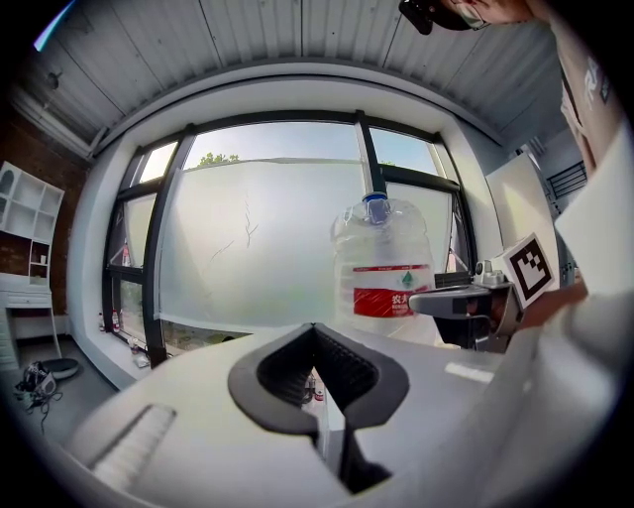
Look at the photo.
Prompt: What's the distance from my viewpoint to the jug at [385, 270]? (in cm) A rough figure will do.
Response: 27 centimeters from the camera.

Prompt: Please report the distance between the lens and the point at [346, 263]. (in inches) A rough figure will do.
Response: Approximately 13 inches.

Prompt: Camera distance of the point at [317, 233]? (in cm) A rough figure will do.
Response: Maybe 96 centimeters.

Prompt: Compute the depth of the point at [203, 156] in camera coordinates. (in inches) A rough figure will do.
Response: Approximately 41 inches.

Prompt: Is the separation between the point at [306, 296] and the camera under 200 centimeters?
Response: yes

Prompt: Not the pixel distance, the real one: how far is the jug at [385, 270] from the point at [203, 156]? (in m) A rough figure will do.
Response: Estimated: 1.65 meters.

